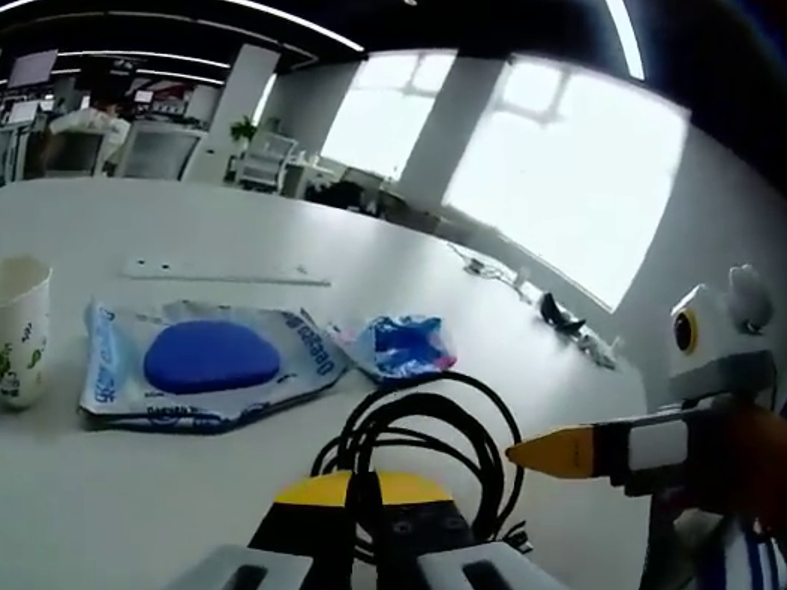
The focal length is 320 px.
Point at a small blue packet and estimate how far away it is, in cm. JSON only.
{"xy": [397, 346], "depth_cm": 34.2}
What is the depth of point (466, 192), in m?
2.426
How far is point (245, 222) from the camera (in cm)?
56.8
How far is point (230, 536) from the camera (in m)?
0.135
